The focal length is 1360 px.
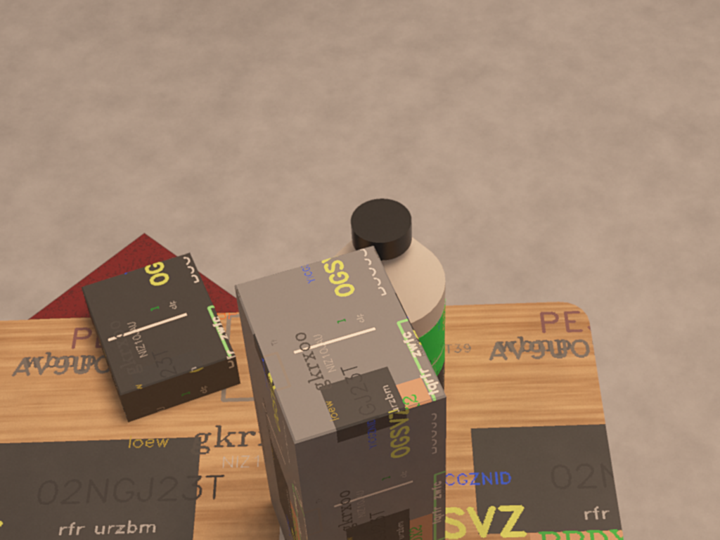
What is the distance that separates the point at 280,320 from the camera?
0.585 meters

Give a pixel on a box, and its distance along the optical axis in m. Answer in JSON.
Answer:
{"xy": [344, 403], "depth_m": 0.554}

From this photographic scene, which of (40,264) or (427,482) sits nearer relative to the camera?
(427,482)

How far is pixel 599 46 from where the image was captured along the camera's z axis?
6.865 feet

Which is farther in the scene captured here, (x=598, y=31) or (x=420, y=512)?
(x=598, y=31)

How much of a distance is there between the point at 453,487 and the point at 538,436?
0.190 feet

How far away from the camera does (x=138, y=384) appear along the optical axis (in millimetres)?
755

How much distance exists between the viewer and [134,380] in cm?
75.7

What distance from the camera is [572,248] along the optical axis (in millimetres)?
1816

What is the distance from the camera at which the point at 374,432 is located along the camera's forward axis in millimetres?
557

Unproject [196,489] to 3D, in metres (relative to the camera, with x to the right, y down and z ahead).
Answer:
(-0.089, 0.120, 0.740)

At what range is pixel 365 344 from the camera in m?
0.575

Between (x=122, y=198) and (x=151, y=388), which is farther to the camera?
(x=122, y=198)

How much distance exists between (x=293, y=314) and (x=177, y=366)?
0.193 m

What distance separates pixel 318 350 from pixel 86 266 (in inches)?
51.49

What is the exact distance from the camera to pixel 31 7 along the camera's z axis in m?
2.219

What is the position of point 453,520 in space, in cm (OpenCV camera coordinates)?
(4.9, 13.3, 72.0)

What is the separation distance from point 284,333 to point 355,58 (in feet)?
5.111
